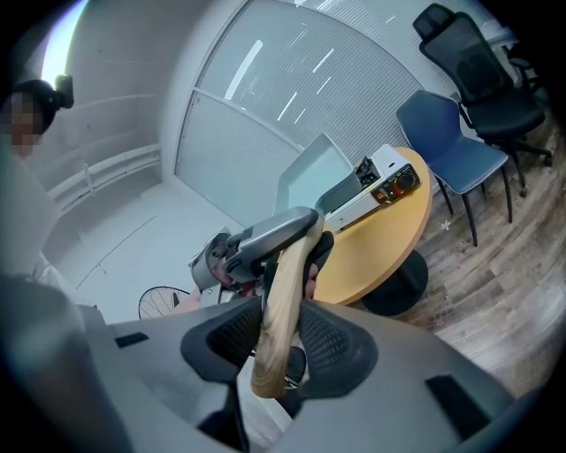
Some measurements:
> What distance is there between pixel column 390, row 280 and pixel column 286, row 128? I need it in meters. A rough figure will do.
1.37 meters.
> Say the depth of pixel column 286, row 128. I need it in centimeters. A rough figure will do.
89 centimeters.
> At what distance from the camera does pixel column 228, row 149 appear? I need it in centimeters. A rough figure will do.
109 centimeters.
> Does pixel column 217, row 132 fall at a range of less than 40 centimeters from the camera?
No.
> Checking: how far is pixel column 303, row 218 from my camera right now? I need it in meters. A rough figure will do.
0.11 meters.
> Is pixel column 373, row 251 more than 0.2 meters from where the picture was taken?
Yes.
